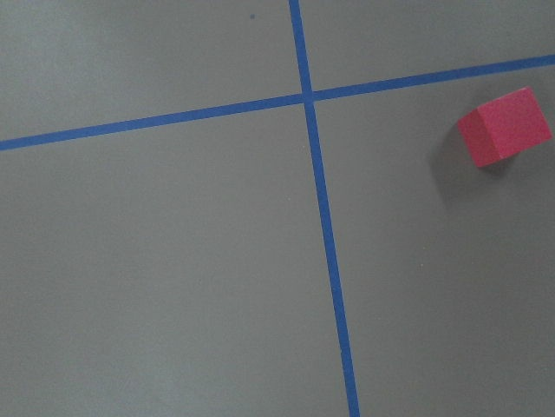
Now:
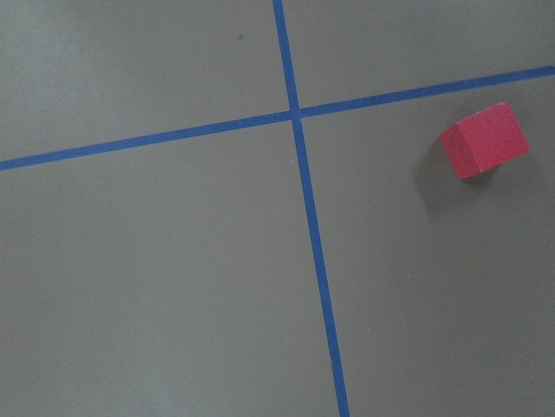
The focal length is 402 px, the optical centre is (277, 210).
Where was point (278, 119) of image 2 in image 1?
[290, 102]
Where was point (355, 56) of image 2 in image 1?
[371, 38]
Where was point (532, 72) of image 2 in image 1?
[554, 57]
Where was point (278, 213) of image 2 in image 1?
[289, 199]
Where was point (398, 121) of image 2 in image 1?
[414, 106]
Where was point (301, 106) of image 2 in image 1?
[314, 89]
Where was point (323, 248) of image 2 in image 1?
[334, 236]
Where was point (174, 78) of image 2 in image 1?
[183, 58]
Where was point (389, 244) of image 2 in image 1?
[403, 233]
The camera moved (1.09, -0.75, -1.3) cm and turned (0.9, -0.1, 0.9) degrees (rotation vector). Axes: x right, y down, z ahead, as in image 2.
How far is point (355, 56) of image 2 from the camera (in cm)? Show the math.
Same point in image 1: (371, 38)
Lens distortion: small
Corrected for the turn = (371, 38) rotated by (-0.9, 0.1, -0.9) degrees = (368, 44)
Shift in x = 368 - 355 = 13 px
Pixels from centre = 368 - 277 = 91 px
Depth = (focal length · move right - pixels from centre · move ahead) / shift = (402 · 1.09 - 91 · (-1.3)) / 13 = (438.18 - (-118.3)) / 13 = 556.48 / 13 = 42.8 cm
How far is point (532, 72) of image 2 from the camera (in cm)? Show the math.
Same point in image 1: (554, 57)
Lens distortion: small
Corrected for the turn = (554, 57) rotated by (-0.9, 0.1, -0.9) degrees = (551, 60)
Shift in x = 551 - 532 = 19 px
Pixels from centre = 551 - 277 = 274 px
Depth = (focal length · move right - pixels from centre · move ahead) / shift = (402 · 1.09 - 274 · (-1.3)) / 19 = (438.18 - (-356.2)) / 19 = 794.38 / 19 = 41.8 cm
